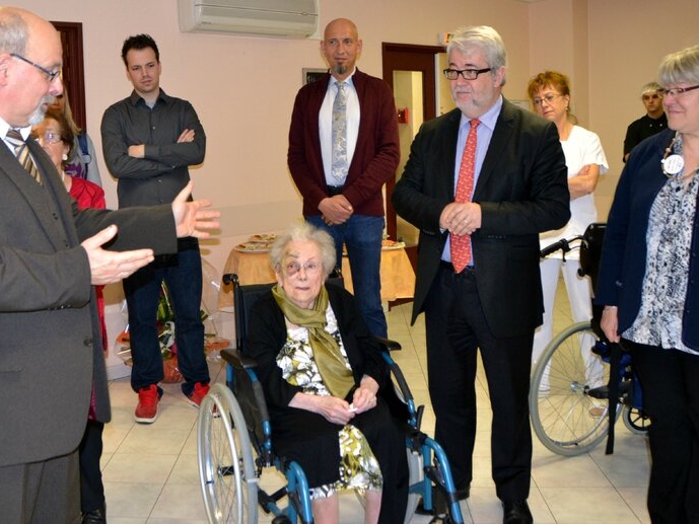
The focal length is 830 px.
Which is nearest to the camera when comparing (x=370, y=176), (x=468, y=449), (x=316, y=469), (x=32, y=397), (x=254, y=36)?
(x=32, y=397)

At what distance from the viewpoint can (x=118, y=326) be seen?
511cm

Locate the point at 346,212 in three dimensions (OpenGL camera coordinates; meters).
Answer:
(-0.02, 0.25, -4.17)

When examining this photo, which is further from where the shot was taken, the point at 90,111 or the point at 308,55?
the point at 308,55

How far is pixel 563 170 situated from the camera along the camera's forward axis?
2805mm

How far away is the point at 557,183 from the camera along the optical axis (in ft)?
9.13

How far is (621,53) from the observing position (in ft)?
25.9

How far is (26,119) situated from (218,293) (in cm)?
339

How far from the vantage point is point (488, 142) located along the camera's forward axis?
2.82 m

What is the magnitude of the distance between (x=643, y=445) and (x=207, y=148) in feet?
10.7

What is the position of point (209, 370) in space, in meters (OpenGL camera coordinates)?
(-0.86, -0.67, -5.06)

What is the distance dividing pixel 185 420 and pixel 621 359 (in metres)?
2.16

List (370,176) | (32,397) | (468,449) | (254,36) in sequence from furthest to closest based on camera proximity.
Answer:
(254,36), (370,176), (468,449), (32,397)

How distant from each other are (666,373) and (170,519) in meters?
1.86

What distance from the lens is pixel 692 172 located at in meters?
2.44

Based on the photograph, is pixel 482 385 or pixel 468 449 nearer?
pixel 468 449

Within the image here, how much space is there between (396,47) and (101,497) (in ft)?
15.6

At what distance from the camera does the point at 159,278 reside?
164 inches

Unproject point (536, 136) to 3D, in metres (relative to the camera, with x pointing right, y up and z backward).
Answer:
(0.62, 0.42, -2.76)

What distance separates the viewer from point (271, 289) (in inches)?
117

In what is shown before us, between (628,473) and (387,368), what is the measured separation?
1.29 metres

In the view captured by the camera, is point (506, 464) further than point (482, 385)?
No

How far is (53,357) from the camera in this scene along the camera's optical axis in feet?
6.02
